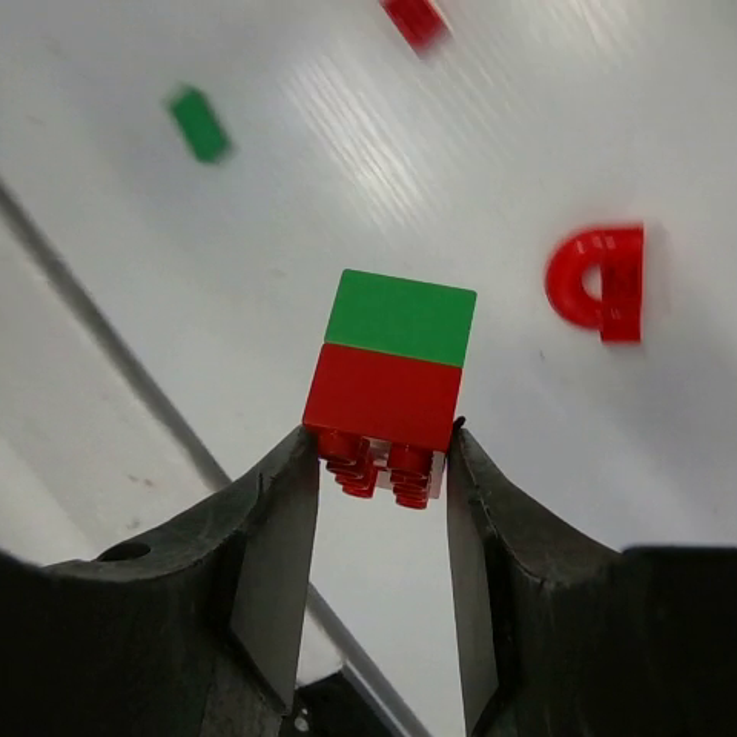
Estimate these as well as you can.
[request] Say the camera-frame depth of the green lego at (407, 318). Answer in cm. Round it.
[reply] Approx. 14 centimeters.
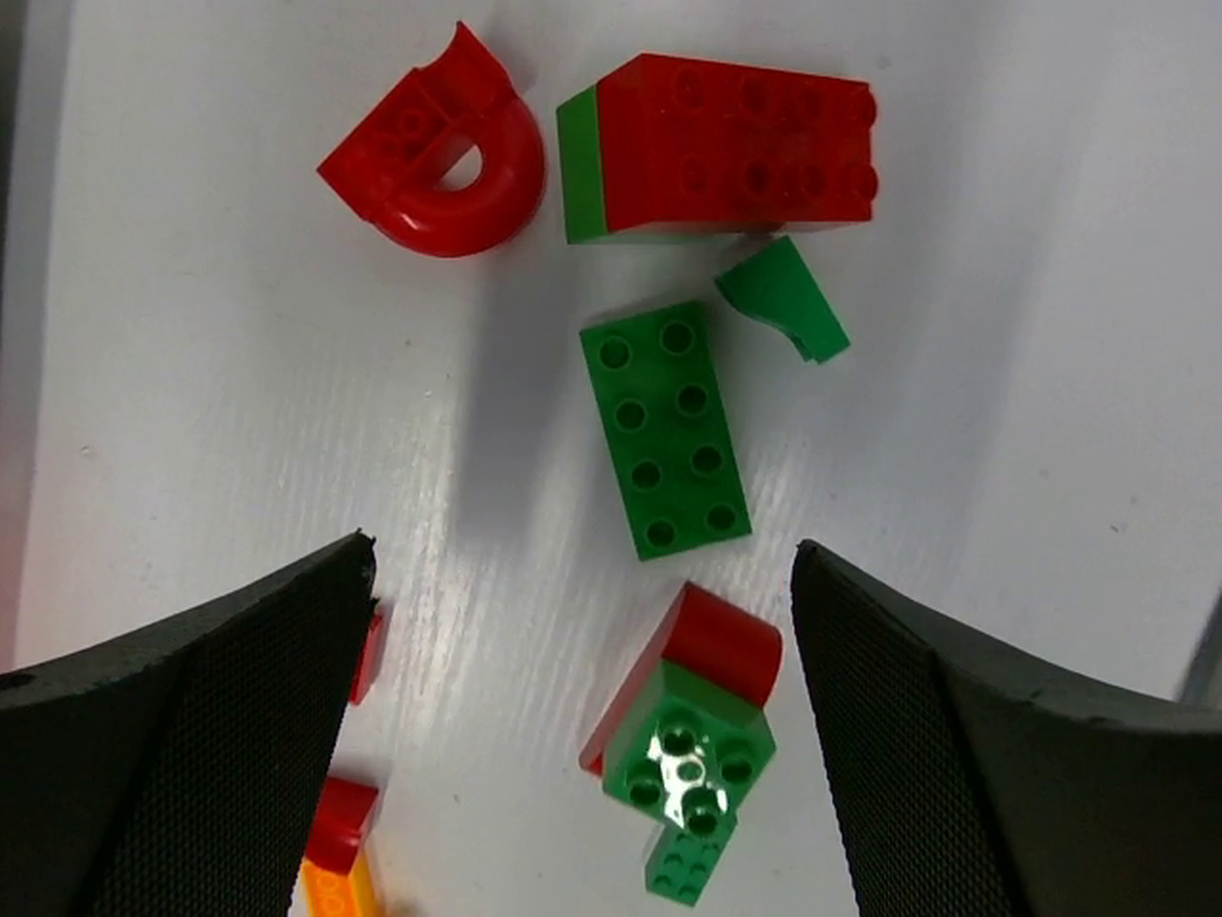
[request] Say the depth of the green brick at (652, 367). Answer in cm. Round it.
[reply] Approx. 19 centimeters.
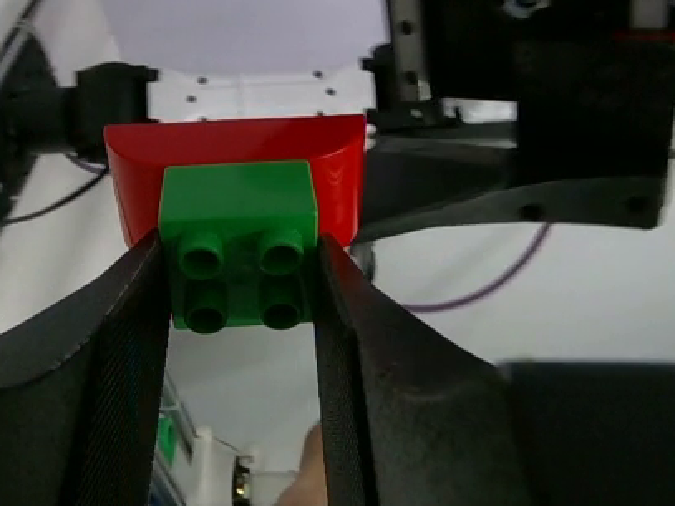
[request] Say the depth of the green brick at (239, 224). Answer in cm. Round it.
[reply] Approx. 13 centimeters.
